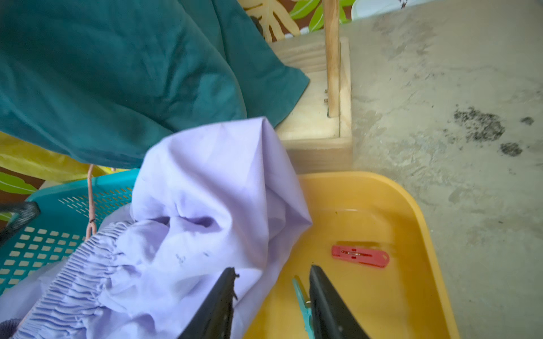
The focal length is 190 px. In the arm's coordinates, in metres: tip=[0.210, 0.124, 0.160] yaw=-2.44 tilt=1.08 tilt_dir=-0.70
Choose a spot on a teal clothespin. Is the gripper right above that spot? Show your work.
Teal clothespin: at (301, 300)
Going straight down, the gripper lands at: (311, 293)
Offset right in the image ≈ -0.011 m
Offset up in the image ≈ -0.005 m
Image right, in the arm's axes = (cos(yaw), sin(yaw)) = (cos(-2.44), sin(-2.44)) = (-0.764, -0.645)
Image up, in the arm's axes = (-sin(yaw), cos(yaw)) = (0.645, -0.764)
Move = offset right × image right + offset up × image up = -0.011 × (-0.764, -0.645) + (-0.005) × (0.645, -0.764) = (0.005, 0.011) m
New position = tip + move = (0.210, 0.124) + (0.005, 0.011) = (0.215, 0.135) m
Length of the move = √(0.005² + 0.011²) = 0.012 m
Lined up (within 0.02 m)? 0.012 < 0.02, so yes
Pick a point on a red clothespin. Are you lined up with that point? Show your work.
Red clothespin: at (360, 256)
Going straight down, the gripper lands at: (311, 293)
Offset right in the image ≈ 0.058 m
Offset up in the image ≈ 0.031 m
Image right, in the arm's axes = (cos(yaw), sin(yaw)) = (cos(-2.44), sin(-2.44)) = (-0.764, -0.645)
Image up, in the arm's axes = (-sin(yaw), cos(yaw)) = (0.645, -0.764)
Move = offset right × image right + offset up × image up = 0.058 × (-0.764, -0.645) + 0.031 × (0.645, -0.764) = (-0.024, -0.061) m
New position = tip + move = (0.210, 0.124) + (-0.024, -0.061) = (0.186, 0.063) m
Length of the move = √((-0.024)² + (-0.061)²) = 0.066 m
Lined up (within 0.02 m)? 0.066 ≥ 0.02, so no
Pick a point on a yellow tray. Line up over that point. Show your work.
Yellow tray: at (411, 205)
Going straight down, the gripper lands at: (311, 293)
Offset right in the image ≈ 0.102 m
Offset up in the image ≈ 0.059 m
Image right, in the arm's axes = (cos(yaw), sin(yaw)) = (cos(-2.44), sin(-2.44)) = (-0.764, -0.645)
Image up, in the arm's axes = (-sin(yaw), cos(yaw)) = (0.645, -0.764)
Move = offset right × image right + offset up × image up = 0.102 × (-0.764, -0.645) + 0.059 × (0.645, -0.764) = (-0.040, -0.111) m
New position = tip + move = (0.210, 0.124) + (-0.040, -0.111) = (0.170, 0.013) m
Length of the move = √((-0.040)² + (-0.111)²) = 0.118 m
Already lined up (within 0.02 m)? 0.118 ≥ 0.02, so no
